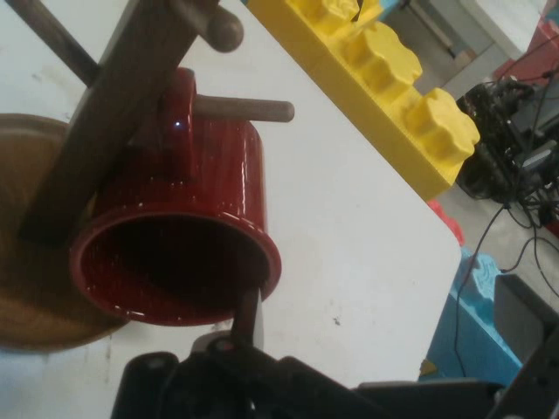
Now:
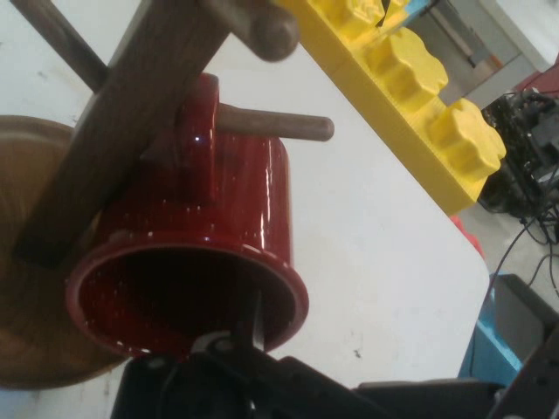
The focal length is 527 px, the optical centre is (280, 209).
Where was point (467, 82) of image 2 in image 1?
[448, 72]
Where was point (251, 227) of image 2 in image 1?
[228, 198]
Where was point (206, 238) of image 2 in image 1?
[189, 207]
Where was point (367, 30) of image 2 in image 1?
[343, 25]
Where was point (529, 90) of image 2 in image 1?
[508, 78]
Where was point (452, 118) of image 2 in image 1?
[427, 106]
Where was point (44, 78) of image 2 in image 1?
[38, 80]
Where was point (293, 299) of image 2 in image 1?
[267, 260]
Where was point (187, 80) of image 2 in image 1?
[166, 73]
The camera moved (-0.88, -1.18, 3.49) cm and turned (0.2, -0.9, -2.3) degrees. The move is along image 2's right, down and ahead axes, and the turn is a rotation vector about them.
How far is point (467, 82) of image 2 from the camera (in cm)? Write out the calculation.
Match in image 1: (448, 72)
Lens distortion: small
With the camera's turn undone = (448, 72) rotated by (-0.2, 0.9, 2.3) degrees = (462, 80)
Disparity in x = 462 - 467 = -5 px, too small to triangulate
Depth ≈ 231.1 cm
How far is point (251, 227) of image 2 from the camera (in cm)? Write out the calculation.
Match in image 1: (228, 198)
Lens distortion: small
With the camera's turn undone = (228, 198) rotated by (-0.2, 0.9, 2.3) degrees = (237, 198)
Disparity in y = 198 - 227 = -29 px
Pixels from centre = 198 - 209 = -11 px
Depth = (focal length × move down - pixels from centre × move ahead) / disparity = (527 × (-1.18) - (-11) × 3.49) / (-29) = (-621.86 - (-38.39)) / (-29) = -583.47 / (-29) = 20.1 cm
